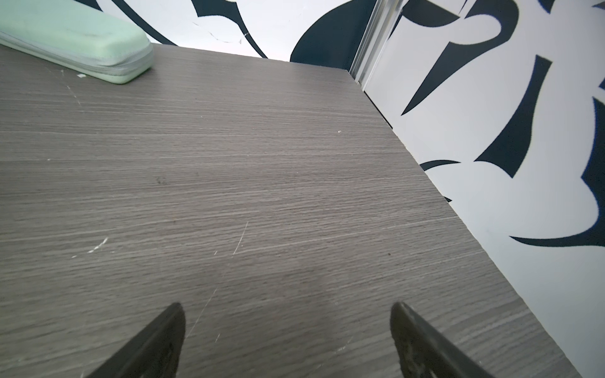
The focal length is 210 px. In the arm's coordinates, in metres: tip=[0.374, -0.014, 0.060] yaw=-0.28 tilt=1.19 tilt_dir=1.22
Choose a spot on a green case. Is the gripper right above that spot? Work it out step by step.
Green case: pixel (60, 30)
Going straight down, the gripper lands at: (277, 330)
Error right in the picture ≈ -0.232 m
Error up in the picture ≈ 0.227 m
Picture right, in the arm's axes = (cos(yaw), sin(yaw)) = (cos(-0.28), sin(-0.28)) = (0.961, -0.276)
Picture up, in the arm's axes = (-sin(yaw), cos(yaw)) = (0.276, 0.961)
Move = error right × picture right + error up × picture up = -0.232 × (0.961, -0.276) + 0.227 × (0.276, 0.961) = (-0.160, 0.282) m
New position = tip + move = (0.374, -0.014) + (-0.160, 0.282) = (0.214, 0.268) m
Length of the move = √((-0.160)² + 0.282²) = 0.324 m
Lined up (within 0.02 m)? 0.324 ≥ 0.02, so no
